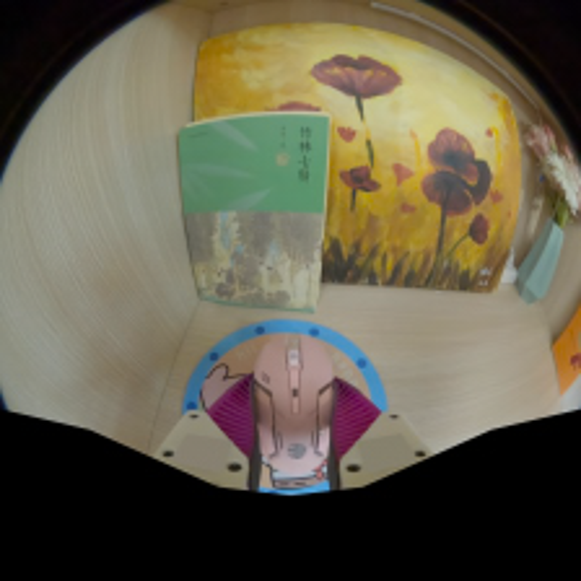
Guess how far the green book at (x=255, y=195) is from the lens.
22.4 cm

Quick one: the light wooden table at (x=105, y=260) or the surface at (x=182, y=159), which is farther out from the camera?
The surface at (x=182, y=159)

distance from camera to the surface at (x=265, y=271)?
27.2 cm

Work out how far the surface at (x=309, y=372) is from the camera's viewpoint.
13.2 cm

